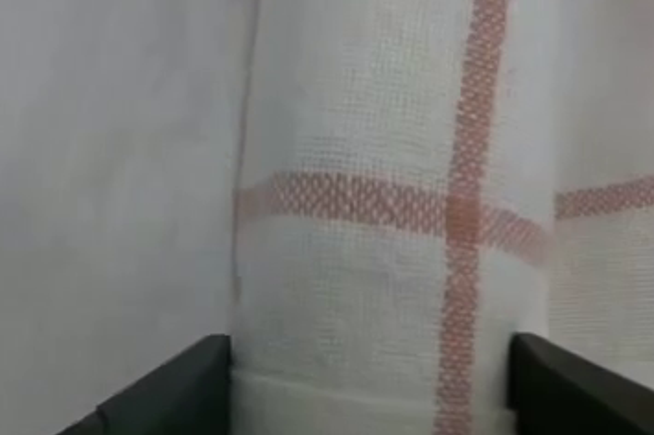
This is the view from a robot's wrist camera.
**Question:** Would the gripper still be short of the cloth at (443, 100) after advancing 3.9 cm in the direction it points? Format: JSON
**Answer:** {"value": false}

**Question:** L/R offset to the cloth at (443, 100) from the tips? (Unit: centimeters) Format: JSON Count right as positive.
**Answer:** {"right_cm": 1.5}

